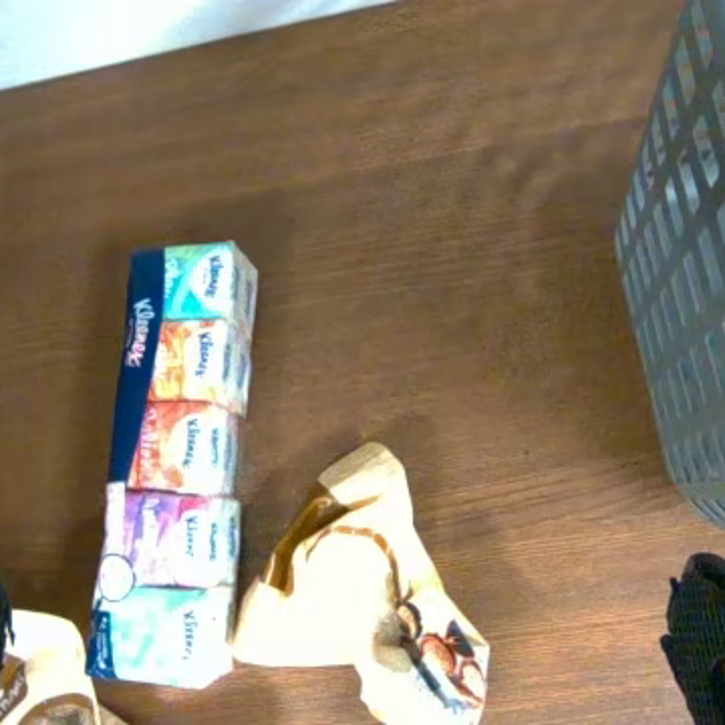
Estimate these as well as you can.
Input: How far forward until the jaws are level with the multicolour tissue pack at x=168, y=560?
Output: 21.7 cm
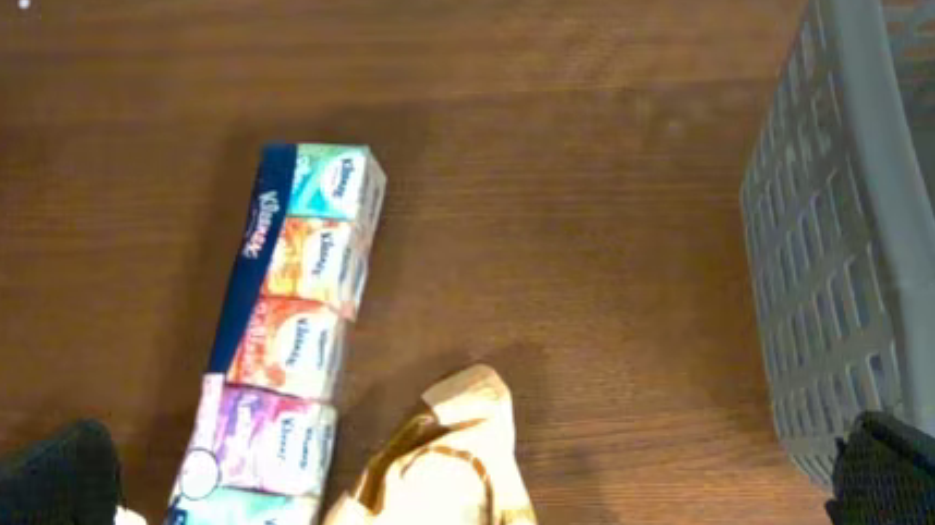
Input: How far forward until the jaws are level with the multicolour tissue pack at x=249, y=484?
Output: 20.9 cm
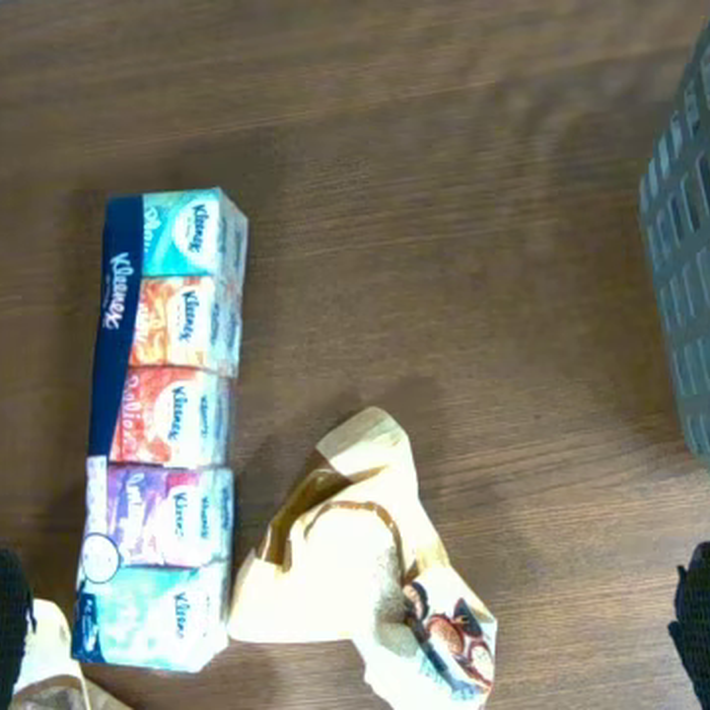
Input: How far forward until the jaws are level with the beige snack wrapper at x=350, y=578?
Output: 19.3 cm
